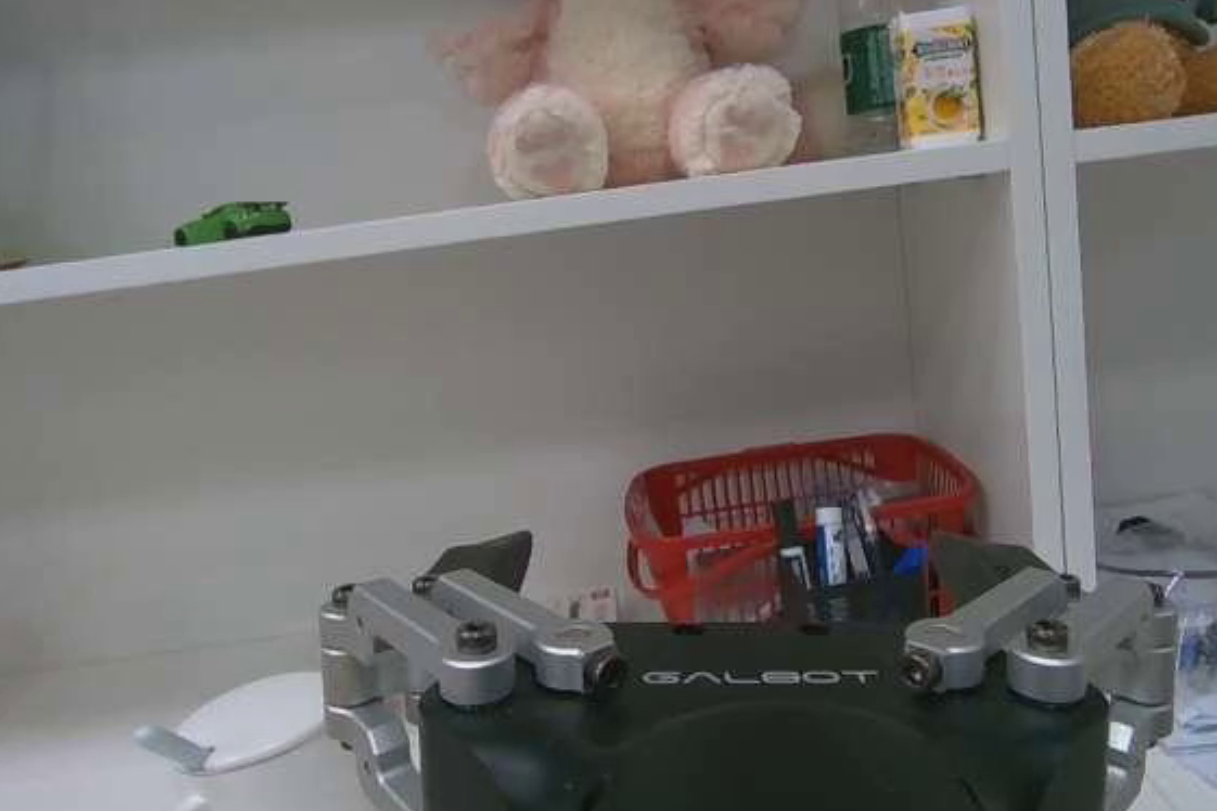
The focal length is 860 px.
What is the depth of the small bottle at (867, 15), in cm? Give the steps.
True span: about 3.6 cm
Opposite edges: (840, 15), (894, 15)
Span in the image = 894 - 840 = 54 px
Depth = focal length * true span / span in the image = 860 * 3.6 / 54 = 57.3 cm
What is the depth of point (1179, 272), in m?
0.735
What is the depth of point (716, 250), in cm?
71.9
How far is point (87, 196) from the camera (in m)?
0.697
